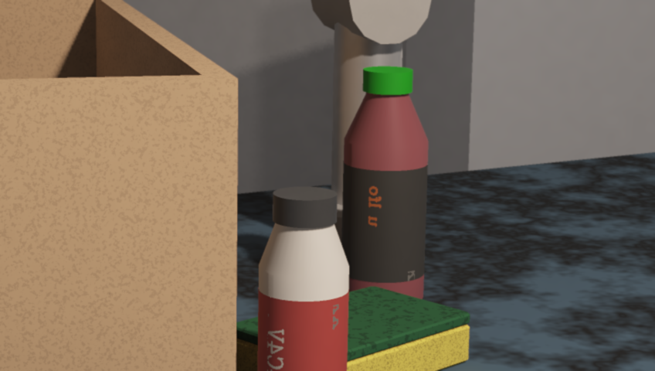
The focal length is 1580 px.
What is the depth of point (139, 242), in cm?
70.7
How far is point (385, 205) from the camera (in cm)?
94.2
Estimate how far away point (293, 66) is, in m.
3.836
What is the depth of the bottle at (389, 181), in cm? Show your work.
True size ≈ 5.0 cm
Edge pixels: (343, 180), (427, 183)
Apparent size = √((427 - 343)² + (183 - 180)²) = 84 px
Depth = focal length × true size / apparent size = 1580 × 5.0 / 84 = 94.0 cm
